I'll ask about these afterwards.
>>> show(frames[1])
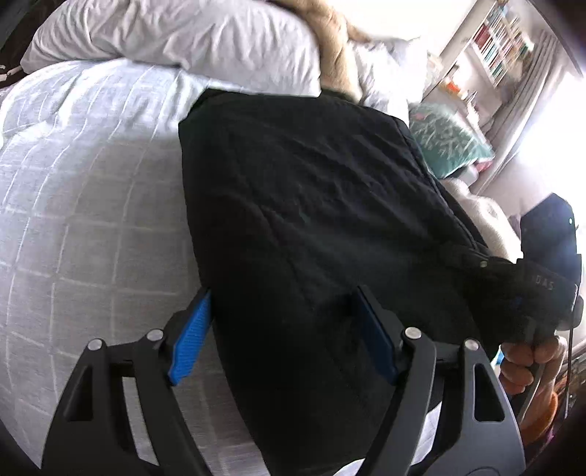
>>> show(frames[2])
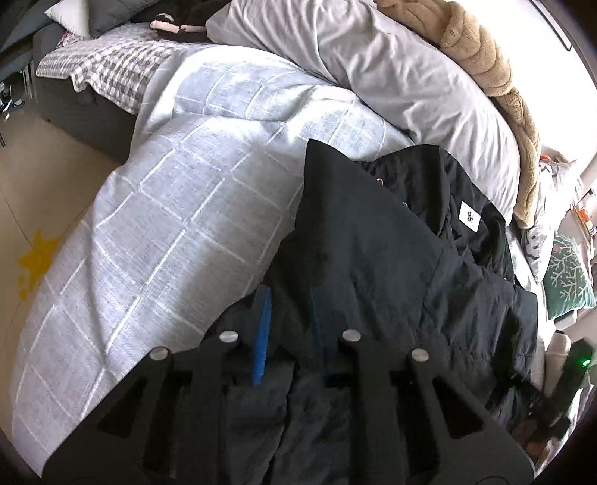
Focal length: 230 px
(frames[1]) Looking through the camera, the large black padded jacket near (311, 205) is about 0.137m away.
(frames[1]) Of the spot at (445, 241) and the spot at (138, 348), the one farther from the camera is the spot at (445, 241).
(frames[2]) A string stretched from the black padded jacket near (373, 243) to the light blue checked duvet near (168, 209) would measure 0.178m.
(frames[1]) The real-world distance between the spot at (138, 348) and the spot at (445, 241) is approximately 0.200m.
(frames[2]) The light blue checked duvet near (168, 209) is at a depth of 0.181m.
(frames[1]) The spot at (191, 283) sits 0.197m from the camera.
